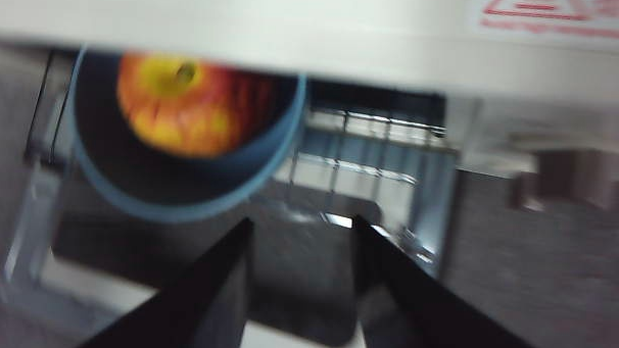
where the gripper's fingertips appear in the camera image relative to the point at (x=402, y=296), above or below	above
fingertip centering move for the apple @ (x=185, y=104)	5.2 cm left, then 0.6 cm up
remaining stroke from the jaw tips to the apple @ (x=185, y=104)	8.9 cm
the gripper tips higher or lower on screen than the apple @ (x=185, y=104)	lower
